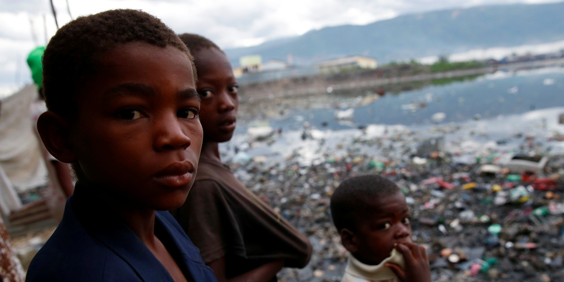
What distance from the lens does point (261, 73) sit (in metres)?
37.0

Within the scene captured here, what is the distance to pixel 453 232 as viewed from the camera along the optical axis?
3619mm

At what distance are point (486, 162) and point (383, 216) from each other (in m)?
4.85

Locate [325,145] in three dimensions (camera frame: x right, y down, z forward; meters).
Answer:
(1.06, 0.12, 8.18)

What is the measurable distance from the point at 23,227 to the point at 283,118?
10529mm

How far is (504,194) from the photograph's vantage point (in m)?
4.18

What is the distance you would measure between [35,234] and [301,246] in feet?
15.0

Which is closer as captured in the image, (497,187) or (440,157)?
(497,187)

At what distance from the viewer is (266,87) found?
3278 centimetres

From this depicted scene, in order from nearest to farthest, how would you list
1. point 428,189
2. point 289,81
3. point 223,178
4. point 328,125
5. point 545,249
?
point 223,178, point 545,249, point 428,189, point 328,125, point 289,81

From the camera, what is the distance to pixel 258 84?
33.1 metres

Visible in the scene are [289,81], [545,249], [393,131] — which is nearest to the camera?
[545,249]

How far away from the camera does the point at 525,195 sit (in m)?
4.04

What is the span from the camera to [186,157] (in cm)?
68

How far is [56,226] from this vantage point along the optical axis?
439 centimetres

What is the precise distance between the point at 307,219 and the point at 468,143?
4.38 metres

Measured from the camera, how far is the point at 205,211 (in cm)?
116

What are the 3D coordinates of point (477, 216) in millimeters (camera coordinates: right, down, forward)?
(2246, 873, 3850)

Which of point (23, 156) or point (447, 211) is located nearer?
point (447, 211)

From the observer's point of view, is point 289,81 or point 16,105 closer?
point 16,105

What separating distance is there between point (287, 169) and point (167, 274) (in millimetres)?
5890

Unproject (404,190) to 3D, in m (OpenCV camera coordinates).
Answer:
(1.74, 0.71, 4.76)

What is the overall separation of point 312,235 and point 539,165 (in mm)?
3478
